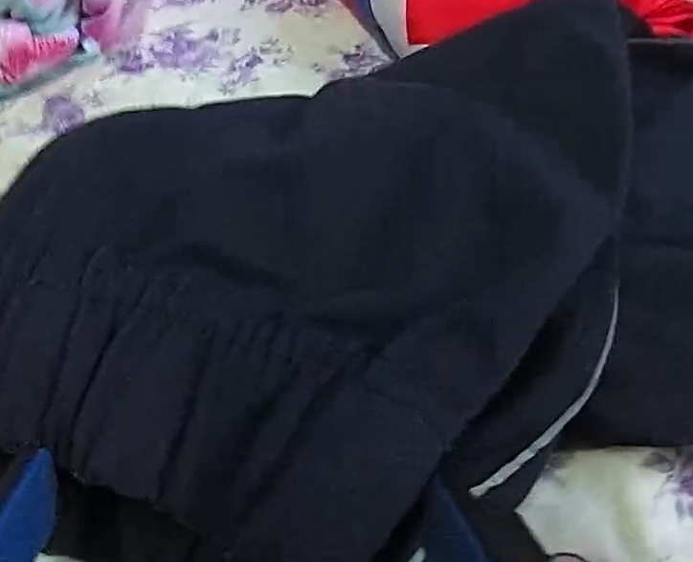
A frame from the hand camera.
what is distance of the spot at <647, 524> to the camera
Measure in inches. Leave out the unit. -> 5.2
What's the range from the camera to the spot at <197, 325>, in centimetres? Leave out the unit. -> 11.4
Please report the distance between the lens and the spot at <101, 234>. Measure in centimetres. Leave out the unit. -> 12.9
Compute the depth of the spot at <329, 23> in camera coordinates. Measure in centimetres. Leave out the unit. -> 32.1
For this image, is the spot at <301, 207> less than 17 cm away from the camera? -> yes
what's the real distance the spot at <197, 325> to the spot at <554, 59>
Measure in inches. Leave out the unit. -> 5.2
